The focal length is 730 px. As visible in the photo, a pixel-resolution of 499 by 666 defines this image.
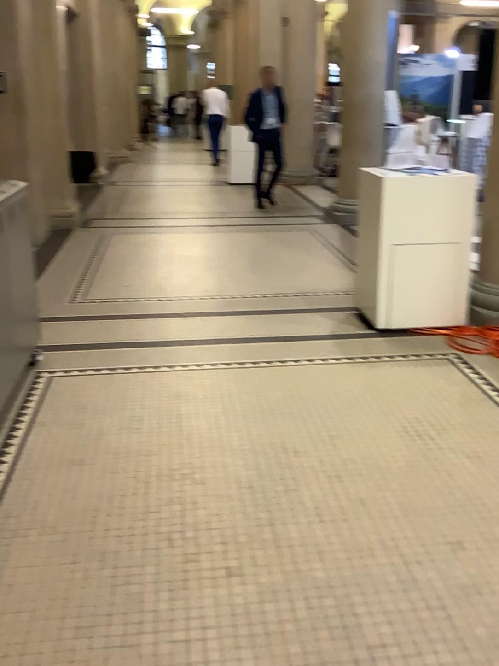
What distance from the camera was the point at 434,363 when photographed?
13.5 feet

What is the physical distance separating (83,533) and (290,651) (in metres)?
0.88

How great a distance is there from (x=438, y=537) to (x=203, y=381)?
66.5 inches

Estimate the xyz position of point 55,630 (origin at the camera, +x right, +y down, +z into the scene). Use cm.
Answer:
(-54, 83, 212)

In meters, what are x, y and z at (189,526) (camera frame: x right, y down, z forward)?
(-0.21, 0.67, 2.61)

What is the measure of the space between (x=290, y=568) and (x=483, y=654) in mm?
632

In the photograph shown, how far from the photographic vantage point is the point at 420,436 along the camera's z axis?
3.26 meters

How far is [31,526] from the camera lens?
2.61 m

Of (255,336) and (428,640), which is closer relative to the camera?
(428,640)

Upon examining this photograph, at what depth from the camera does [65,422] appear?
11.2ft

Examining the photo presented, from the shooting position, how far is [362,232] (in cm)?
484

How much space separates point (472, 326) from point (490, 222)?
26.8 inches

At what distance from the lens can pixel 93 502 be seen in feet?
9.06

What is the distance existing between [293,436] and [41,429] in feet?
3.70

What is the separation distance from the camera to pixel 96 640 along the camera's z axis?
2.08m

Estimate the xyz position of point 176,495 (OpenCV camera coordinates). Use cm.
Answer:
(-27, 61, 281)

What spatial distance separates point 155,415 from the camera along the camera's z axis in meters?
3.49

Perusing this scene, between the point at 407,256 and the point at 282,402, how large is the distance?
1483mm

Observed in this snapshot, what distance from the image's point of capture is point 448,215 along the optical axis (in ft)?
14.9
